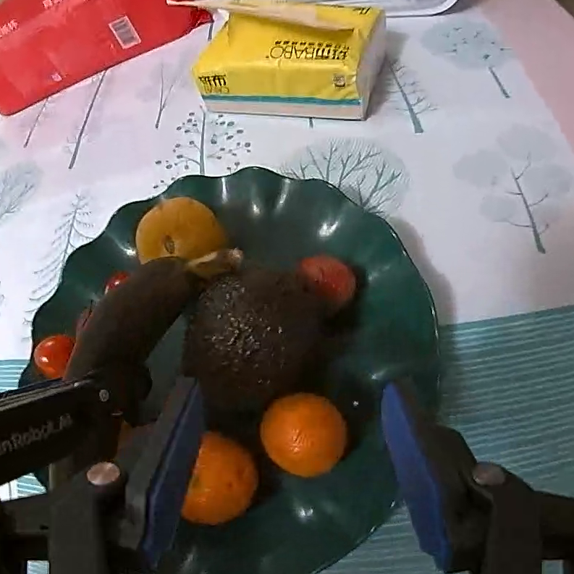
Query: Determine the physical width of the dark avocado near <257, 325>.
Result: 5.7 centimeters
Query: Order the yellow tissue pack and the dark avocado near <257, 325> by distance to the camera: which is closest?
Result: the dark avocado
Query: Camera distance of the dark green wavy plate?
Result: 17.3 centimeters
